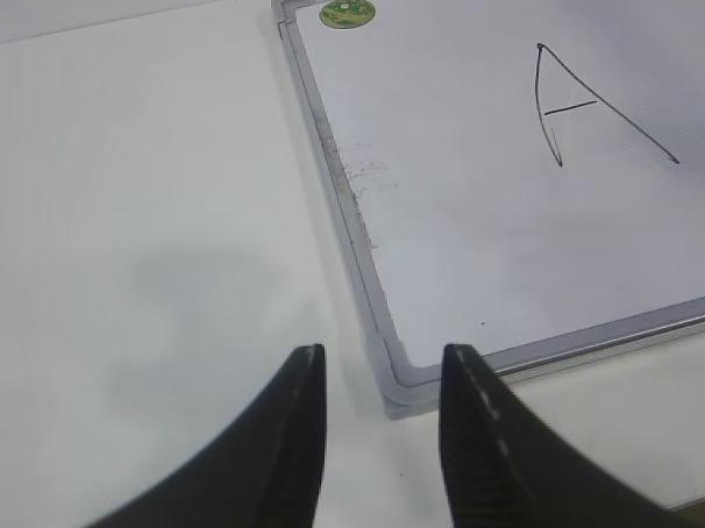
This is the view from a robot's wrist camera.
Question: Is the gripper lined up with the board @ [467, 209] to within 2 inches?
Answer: No

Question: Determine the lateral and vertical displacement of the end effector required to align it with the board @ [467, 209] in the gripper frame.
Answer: Right: 2.4 inches and down: 1.9 inches

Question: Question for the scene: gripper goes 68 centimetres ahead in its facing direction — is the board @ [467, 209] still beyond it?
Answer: No

